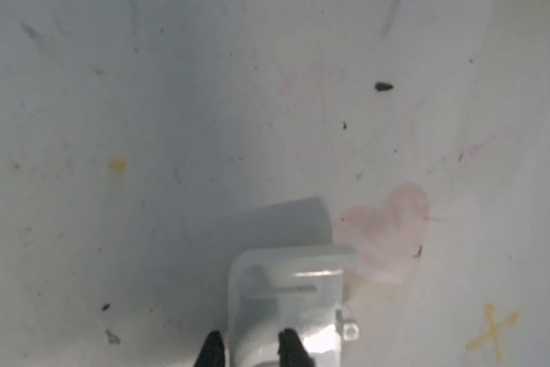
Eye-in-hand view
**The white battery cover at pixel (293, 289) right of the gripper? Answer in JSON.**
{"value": true}

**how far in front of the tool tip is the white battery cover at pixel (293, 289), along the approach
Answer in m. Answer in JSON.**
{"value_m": 0.010}

